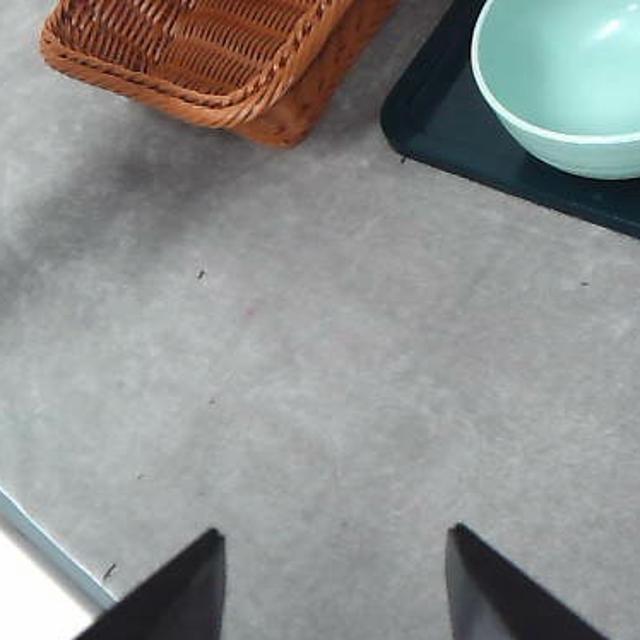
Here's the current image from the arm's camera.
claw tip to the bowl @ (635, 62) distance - 0.319 meters
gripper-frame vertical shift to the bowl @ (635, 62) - up by 0.074 meters
